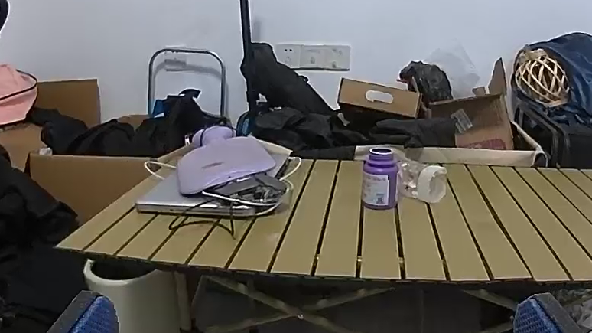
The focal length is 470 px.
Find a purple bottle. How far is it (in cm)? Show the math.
Location: (378, 191)
Edge pixels: (380, 147), (380, 208)
Apparent size = 208 - 147 = 61 px
Actual size ≈ 10.5 cm
Distance = focal length · actual size / apparent size = 470 · 10.5 / 61 = 80.9 cm
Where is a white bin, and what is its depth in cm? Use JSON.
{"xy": [145, 298], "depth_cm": 94.7}
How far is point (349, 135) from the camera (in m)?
1.235
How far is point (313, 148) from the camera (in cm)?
121.0
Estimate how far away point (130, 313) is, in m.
0.945
